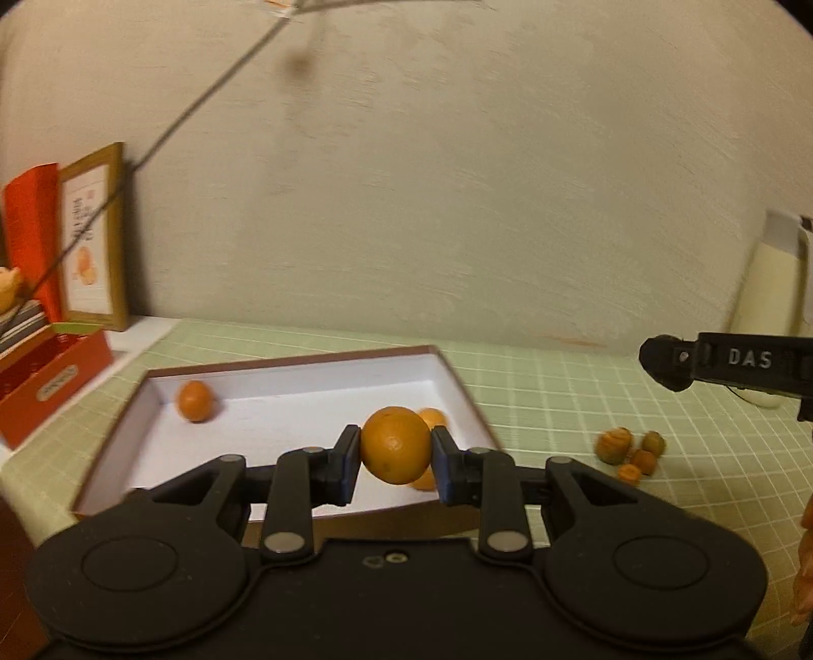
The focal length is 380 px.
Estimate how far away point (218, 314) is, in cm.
60.7
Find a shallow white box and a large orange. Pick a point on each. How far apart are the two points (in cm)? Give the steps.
Shallow white box: pixel (278, 406), depth ≈ 38.3 cm
Large orange: pixel (396, 445), depth ≈ 12.8 cm
Gap across the image ≈ 13.1 cm
Depth gap = 38.3 − 12.8 = 25.5 cm
Total distance = √(gap across the image² + depth gap²) = √(13.1² + 25.5²) = 28.7 cm
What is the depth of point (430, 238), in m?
0.495
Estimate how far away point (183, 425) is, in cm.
34.5
